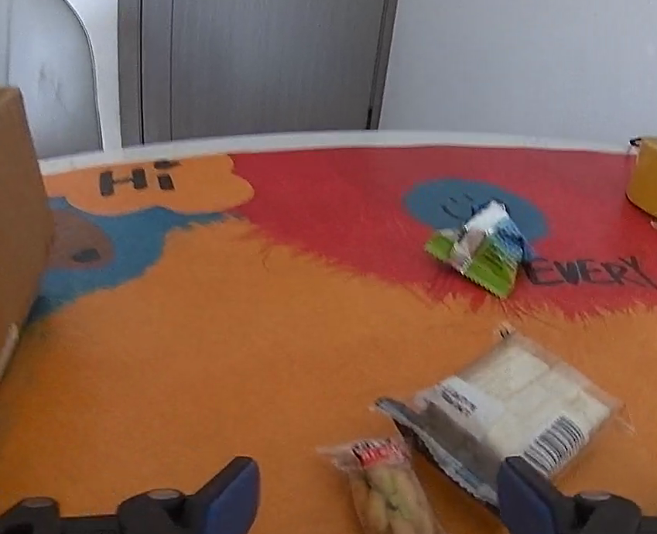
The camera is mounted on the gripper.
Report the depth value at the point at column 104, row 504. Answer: 15.9 cm
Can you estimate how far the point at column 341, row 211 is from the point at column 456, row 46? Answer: 120.9 cm
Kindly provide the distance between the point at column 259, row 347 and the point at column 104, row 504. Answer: 8.9 cm
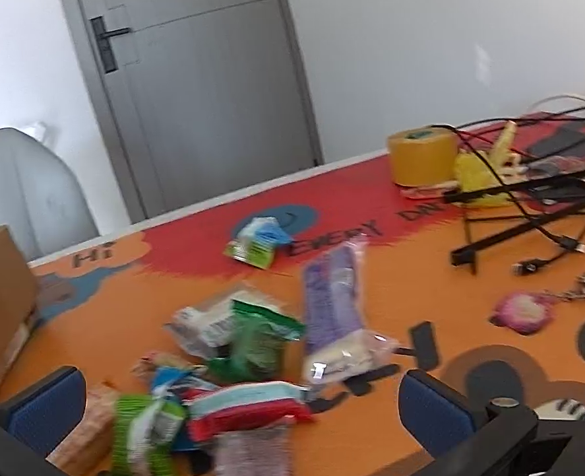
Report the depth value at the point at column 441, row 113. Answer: 109.7 cm
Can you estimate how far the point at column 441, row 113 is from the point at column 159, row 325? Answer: 93.0 cm
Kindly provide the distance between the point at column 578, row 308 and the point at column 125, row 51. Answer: 177.1 cm
